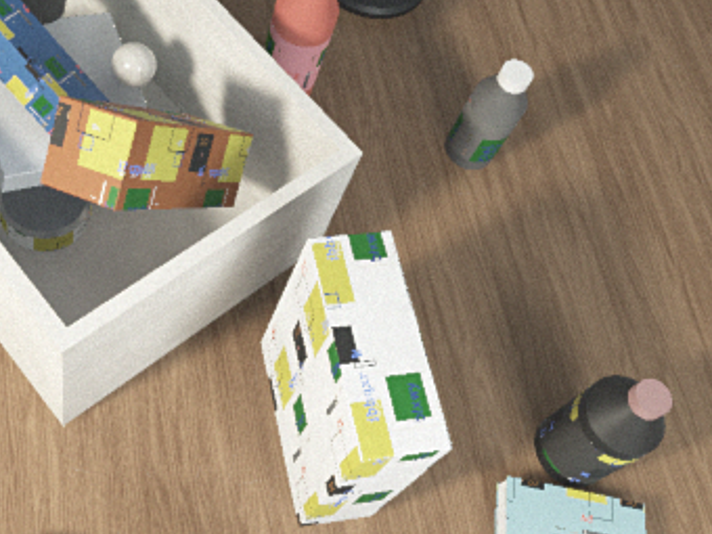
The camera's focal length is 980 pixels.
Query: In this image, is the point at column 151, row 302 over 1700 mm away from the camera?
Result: No
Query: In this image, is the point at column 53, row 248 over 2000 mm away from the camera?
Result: No
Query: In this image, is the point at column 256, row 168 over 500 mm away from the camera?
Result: Yes
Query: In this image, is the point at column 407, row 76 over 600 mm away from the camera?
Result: Yes
